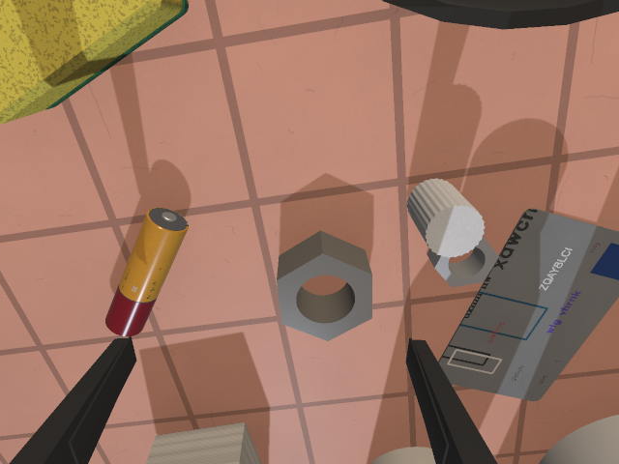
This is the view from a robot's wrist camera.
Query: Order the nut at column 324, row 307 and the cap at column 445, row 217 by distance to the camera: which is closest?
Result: The cap.
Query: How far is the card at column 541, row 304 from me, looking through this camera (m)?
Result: Estimated at 0.162m.
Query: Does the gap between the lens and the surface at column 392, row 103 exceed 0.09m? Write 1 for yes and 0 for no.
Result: 1
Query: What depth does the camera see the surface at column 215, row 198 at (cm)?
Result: That's 14.0cm.
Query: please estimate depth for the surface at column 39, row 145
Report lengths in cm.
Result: About 13.0cm from the camera.
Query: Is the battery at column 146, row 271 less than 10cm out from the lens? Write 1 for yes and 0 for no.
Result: 0
